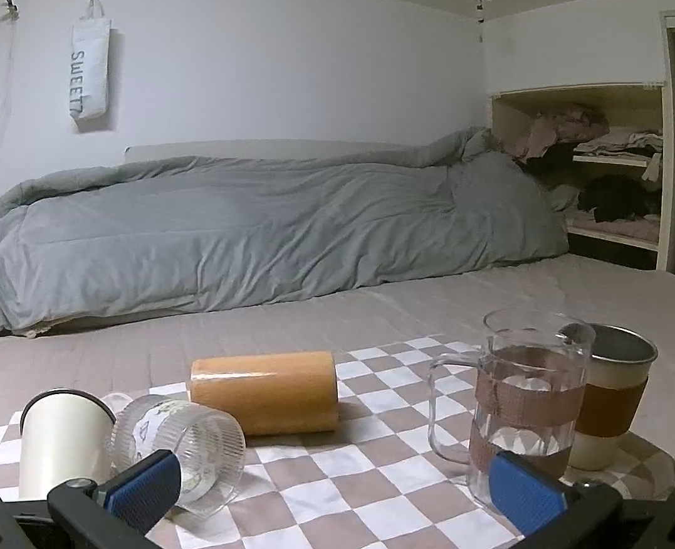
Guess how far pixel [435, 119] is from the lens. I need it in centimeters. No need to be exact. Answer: 173 centimeters
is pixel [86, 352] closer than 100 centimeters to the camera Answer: yes
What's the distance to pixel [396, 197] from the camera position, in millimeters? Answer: 1394 millimeters
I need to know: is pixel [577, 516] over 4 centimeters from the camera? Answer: yes
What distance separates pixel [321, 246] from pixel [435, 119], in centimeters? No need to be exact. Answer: 86 centimeters
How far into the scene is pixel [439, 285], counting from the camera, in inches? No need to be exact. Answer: 47 inches
